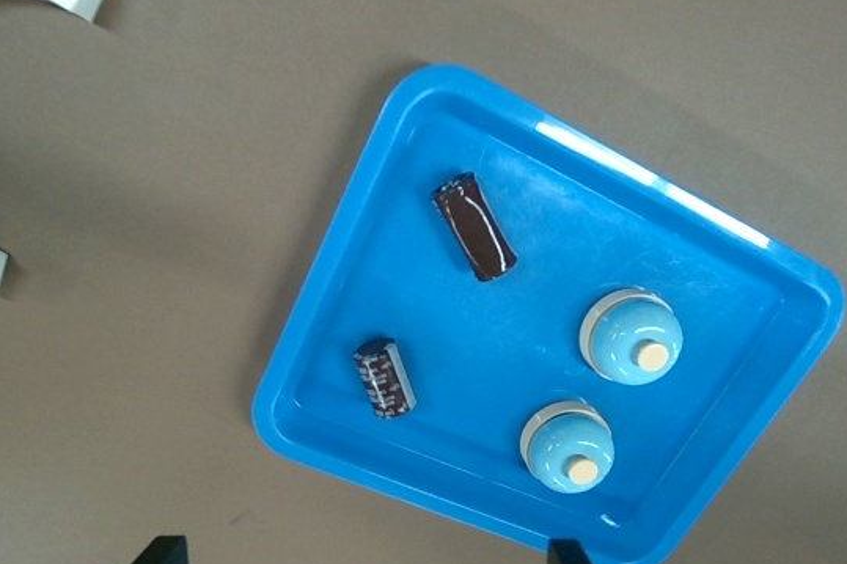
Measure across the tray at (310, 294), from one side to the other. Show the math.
Actual size: about 26.5 cm
Edges: (470, 526), (635, 164)
Size in the image = sqrt((635 - 470)^2 + (526 - 164)^2) = 398 px
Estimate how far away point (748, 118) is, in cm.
37.5
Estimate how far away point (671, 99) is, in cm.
36.7
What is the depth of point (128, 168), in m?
0.358
